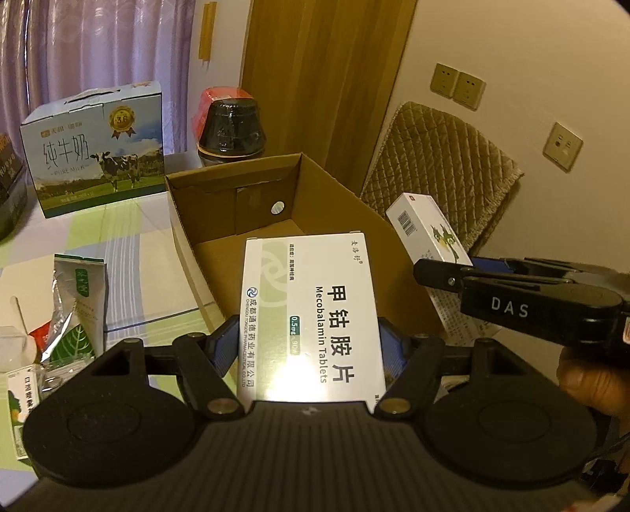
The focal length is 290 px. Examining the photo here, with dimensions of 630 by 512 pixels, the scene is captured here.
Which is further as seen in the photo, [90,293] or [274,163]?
[274,163]

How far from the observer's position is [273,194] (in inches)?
18.04

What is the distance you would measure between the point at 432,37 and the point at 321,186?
67.3 cm

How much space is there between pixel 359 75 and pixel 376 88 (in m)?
0.086

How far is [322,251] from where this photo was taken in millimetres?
163

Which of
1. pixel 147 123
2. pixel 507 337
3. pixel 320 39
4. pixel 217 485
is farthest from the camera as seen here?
pixel 507 337

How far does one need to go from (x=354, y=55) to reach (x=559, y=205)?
66.4 cm

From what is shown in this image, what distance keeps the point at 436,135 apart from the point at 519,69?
1.016 ft

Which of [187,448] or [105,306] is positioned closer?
[187,448]

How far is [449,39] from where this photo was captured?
60.1 centimetres

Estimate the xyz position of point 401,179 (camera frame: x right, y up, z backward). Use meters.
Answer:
(0.268, 0.211, -0.828)

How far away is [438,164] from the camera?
0.715m

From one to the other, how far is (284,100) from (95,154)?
0.488 m

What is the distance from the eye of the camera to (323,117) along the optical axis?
0.794 metres

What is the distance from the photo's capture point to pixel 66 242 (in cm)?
37.6

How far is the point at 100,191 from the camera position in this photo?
440mm

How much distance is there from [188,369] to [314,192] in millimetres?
387

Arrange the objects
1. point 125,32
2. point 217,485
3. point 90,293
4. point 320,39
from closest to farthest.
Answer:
point 217,485, point 90,293, point 320,39, point 125,32

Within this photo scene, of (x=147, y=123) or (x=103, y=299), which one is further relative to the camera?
(x=147, y=123)

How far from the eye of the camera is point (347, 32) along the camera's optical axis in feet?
2.058

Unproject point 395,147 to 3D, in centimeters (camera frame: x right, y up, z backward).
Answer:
(25.4, 31.0, -82.1)

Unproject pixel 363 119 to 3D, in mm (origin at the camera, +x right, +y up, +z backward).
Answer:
(169, 420, -870)

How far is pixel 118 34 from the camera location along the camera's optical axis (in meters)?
0.812
